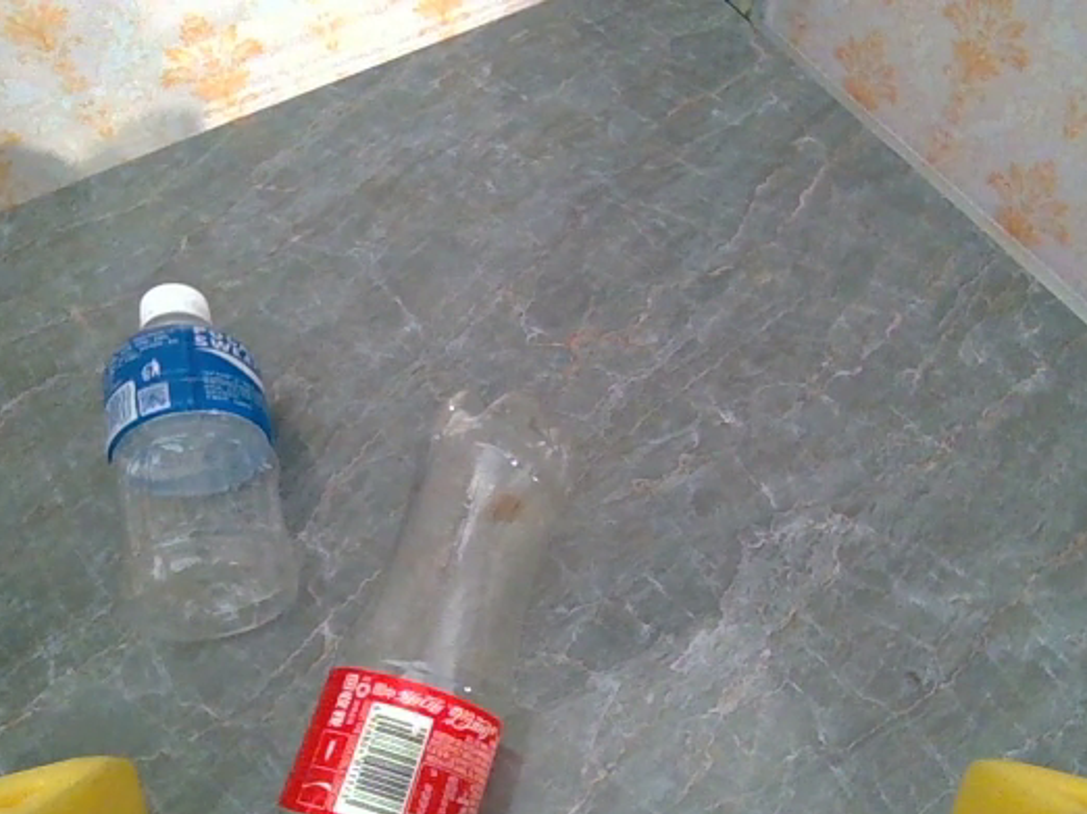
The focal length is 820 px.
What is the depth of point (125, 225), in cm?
45.8
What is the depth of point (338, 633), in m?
0.328
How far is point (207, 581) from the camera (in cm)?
29.4
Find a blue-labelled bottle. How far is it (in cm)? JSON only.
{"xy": [211, 556], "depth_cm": 28.7}
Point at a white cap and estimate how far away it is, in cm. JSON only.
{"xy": [165, 300], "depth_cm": 36.1}
